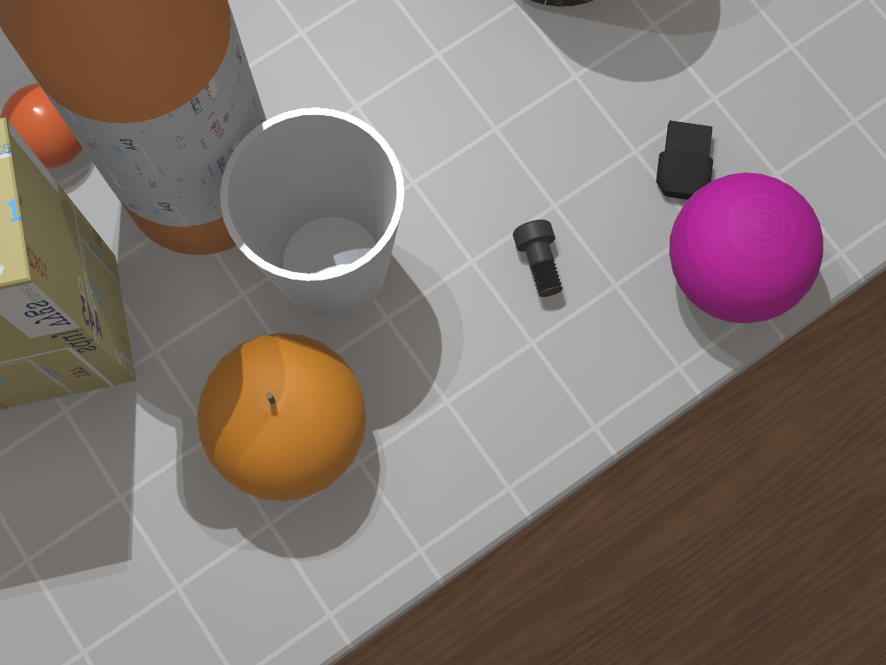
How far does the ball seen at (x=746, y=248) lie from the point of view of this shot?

21.1 in

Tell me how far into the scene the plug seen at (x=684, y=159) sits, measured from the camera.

23.8 in

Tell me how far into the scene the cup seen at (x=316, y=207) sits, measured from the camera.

23.3 in

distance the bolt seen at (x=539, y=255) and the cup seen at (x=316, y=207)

4.2 in

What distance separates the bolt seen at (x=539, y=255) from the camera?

23.1 in

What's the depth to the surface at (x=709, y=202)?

21.7 in

